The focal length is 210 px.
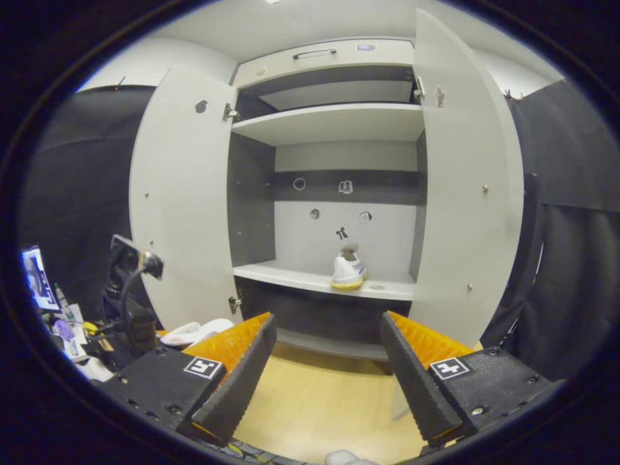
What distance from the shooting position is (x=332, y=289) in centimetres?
43.8

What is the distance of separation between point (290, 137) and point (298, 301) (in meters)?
0.66

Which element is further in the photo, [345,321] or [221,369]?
[345,321]

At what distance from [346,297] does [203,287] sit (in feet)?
1.66

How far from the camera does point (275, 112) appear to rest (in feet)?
2.14

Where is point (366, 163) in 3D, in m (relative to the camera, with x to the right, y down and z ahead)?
(0.179, -0.254, 0.619)

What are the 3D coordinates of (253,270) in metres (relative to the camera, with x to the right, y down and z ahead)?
(-0.157, 0.117, 0.549)

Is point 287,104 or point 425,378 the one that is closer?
point 425,378

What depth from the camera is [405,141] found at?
1.824 ft

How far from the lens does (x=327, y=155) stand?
66.2cm

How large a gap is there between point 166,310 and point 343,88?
81.5cm

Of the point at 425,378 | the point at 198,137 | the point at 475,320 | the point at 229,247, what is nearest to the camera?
the point at 425,378

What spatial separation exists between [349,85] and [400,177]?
0.37m

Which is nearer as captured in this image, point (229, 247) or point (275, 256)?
point (229, 247)

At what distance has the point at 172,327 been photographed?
331mm

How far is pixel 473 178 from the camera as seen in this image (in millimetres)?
150

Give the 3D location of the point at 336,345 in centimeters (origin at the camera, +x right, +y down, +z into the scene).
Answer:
(6.7, 34.9, 48.5)

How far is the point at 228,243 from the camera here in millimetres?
525

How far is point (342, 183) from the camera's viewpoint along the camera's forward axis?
0.66 metres

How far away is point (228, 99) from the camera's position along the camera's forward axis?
424 millimetres

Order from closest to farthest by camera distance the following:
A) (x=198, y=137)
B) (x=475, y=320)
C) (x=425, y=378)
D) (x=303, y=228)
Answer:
(x=425, y=378), (x=475, y=320), (x=198, y=137), (x=303, y=228)

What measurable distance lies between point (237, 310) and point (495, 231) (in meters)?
0.62

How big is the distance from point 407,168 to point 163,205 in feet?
2.18
